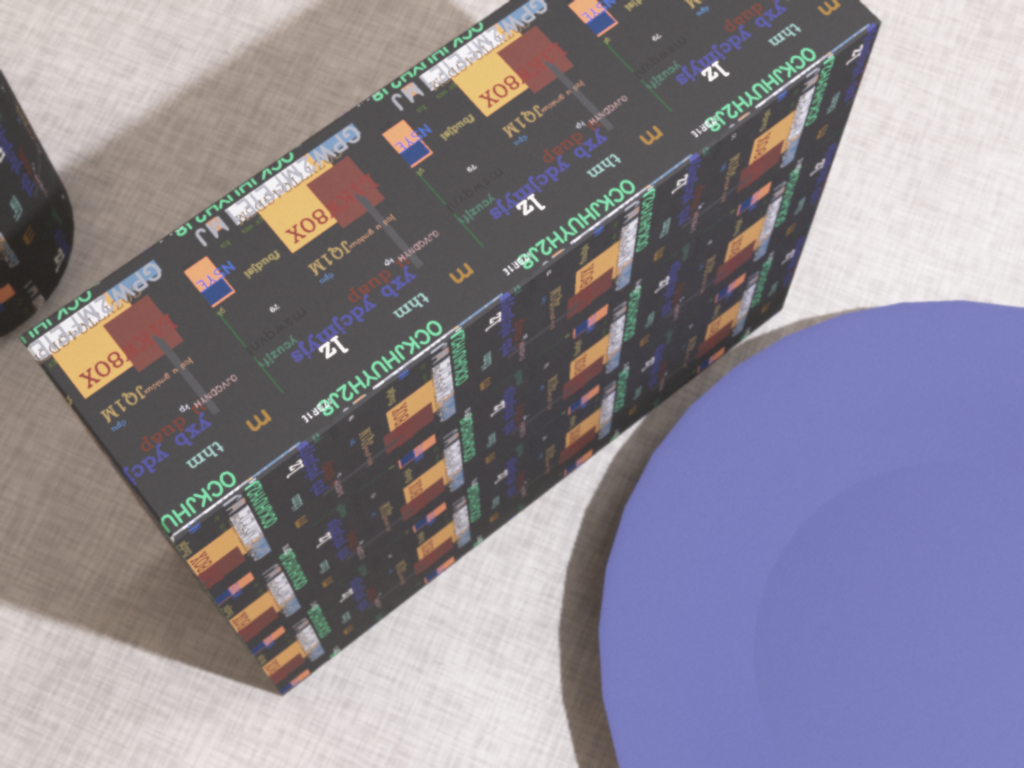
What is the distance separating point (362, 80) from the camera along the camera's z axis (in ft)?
1.90

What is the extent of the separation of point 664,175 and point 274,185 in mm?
87

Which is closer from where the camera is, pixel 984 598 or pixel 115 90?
pixel 984 598

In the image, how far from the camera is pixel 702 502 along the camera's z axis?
505mm

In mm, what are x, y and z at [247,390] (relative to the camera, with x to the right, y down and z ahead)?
(-56, 1, 357)

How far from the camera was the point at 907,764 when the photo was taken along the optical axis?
48.7cm

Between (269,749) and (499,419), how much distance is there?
136 mm

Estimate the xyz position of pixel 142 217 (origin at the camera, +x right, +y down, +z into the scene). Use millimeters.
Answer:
(-123, -56, 559)

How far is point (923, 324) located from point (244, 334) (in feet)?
0.80

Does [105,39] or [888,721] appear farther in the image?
[105,39]

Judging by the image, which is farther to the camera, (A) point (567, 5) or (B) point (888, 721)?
(B) point (888, 721)

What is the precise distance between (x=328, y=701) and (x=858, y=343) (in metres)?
0.20

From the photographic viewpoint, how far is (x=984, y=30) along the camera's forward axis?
0.58 m

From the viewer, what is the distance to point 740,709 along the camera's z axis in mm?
491

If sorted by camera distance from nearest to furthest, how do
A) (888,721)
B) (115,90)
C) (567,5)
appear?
(567,5) < (888,721) < (115,90)

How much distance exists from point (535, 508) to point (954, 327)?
0.464ft

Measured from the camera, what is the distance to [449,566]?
512 millimetres

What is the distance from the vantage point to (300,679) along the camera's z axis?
498mm

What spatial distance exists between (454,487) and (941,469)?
0.16 m

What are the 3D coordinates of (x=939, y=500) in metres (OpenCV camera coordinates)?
(0.132, 0.036, 0.516)

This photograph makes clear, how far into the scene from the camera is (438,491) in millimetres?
444

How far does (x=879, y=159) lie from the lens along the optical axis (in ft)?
1.85

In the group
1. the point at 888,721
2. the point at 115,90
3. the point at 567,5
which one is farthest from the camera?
the point at 115,90
